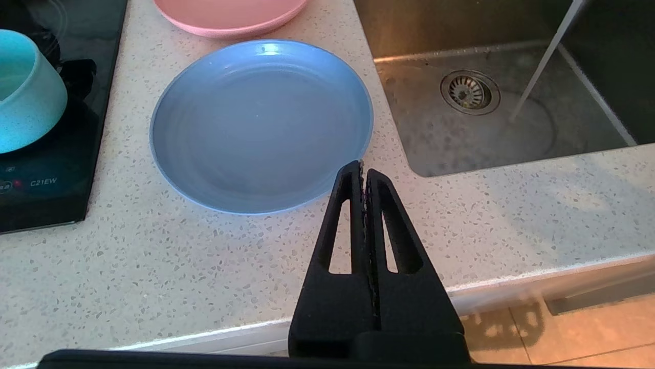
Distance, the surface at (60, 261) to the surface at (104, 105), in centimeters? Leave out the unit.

15

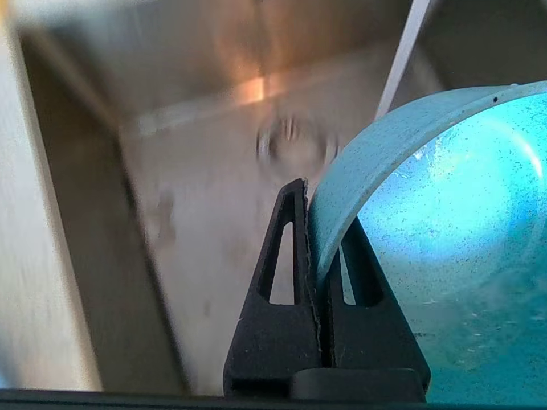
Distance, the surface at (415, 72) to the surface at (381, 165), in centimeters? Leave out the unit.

56

